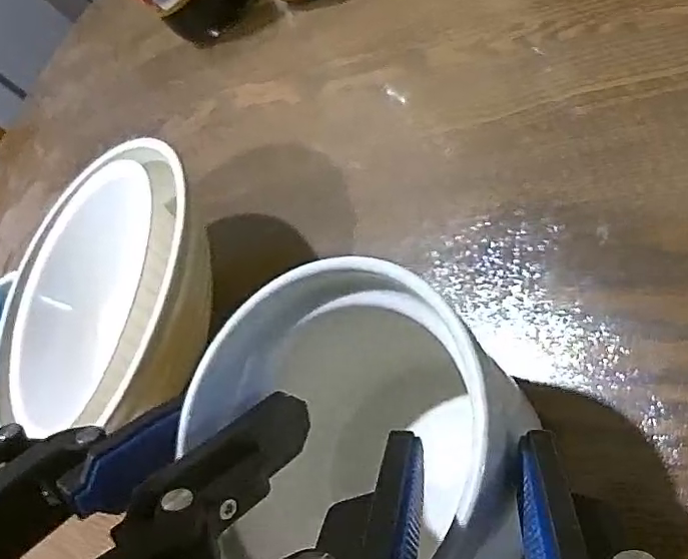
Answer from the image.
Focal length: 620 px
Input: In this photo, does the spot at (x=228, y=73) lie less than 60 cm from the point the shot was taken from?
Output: yes
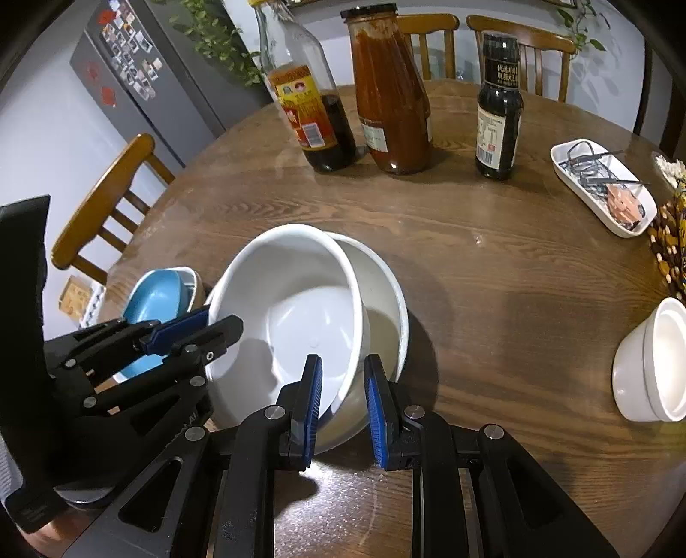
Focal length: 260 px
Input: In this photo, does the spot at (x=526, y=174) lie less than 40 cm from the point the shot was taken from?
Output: yes
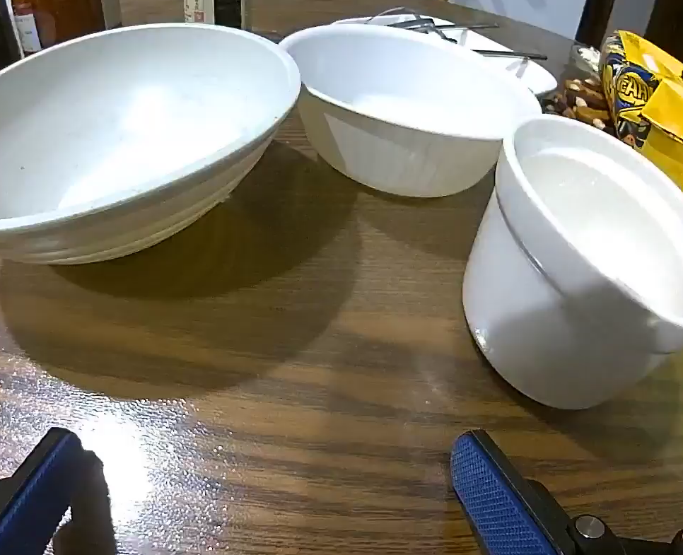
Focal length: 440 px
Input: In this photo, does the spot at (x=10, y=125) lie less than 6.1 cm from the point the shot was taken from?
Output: no
